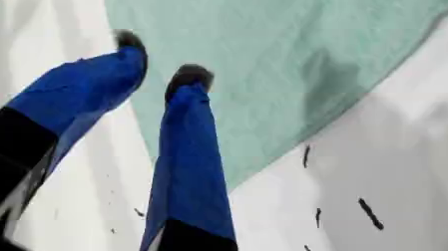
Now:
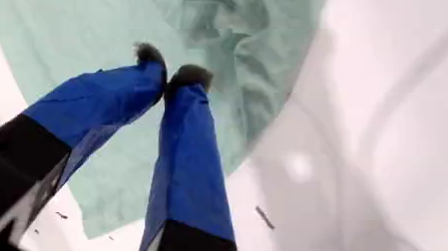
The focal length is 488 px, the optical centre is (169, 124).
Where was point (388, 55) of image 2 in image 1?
out of view
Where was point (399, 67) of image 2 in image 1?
out of view
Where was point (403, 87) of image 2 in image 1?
out of view
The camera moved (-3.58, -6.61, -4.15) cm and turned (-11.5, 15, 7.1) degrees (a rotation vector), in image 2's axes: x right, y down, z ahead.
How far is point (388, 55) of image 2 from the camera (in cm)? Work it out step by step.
In image 1: out of view, so can't triangulate
Depth ≈ 23.0 cm
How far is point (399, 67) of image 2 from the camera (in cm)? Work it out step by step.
In image 1: out of view, so can't triangulate
Depth ≈ 22.9 cm
